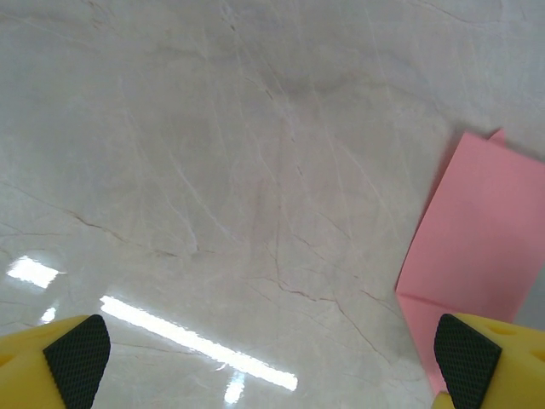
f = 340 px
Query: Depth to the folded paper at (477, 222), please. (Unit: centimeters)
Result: 20.1
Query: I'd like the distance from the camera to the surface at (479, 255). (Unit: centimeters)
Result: 20.7
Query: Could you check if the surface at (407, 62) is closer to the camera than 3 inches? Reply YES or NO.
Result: NO
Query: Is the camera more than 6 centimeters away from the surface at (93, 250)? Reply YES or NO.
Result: YES
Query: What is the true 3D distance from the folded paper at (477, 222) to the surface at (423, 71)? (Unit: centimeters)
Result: 9.7
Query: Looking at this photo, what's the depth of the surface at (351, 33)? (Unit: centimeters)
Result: 16.0
